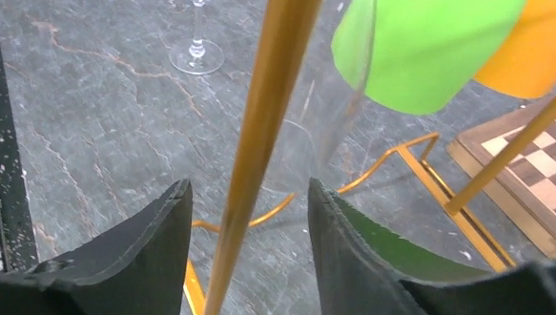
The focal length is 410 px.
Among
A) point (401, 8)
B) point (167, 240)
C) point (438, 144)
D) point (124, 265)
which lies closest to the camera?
point (124, 265)

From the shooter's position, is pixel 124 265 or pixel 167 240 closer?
pixel 124 265

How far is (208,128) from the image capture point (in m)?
0.441

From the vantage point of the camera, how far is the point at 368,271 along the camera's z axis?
2.92 inches

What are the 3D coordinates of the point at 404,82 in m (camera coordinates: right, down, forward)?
(0.067, -0.040, 0.223)

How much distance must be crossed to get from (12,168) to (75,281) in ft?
1.256

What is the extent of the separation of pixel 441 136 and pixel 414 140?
5.1cm

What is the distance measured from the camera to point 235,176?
0.122 m

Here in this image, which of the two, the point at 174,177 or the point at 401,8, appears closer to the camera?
the point at 401,8

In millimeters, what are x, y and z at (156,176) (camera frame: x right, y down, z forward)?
(-117, 18, 393)

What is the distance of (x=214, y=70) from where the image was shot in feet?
1.639

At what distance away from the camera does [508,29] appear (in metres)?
0.205

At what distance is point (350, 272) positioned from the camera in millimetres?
87

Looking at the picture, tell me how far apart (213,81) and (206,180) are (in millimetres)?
143

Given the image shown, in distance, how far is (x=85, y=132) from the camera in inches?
16.10

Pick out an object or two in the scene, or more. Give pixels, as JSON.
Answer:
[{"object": "wine glass rack", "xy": [268, 99]}]

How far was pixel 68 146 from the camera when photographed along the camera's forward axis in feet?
1.295

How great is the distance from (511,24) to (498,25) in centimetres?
1.0
